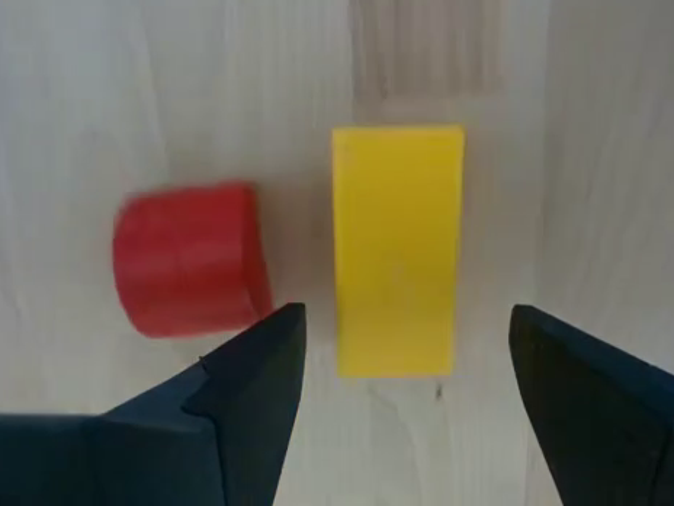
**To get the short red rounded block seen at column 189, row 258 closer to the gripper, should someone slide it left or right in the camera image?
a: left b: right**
b

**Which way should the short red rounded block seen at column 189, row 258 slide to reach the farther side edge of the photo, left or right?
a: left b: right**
b

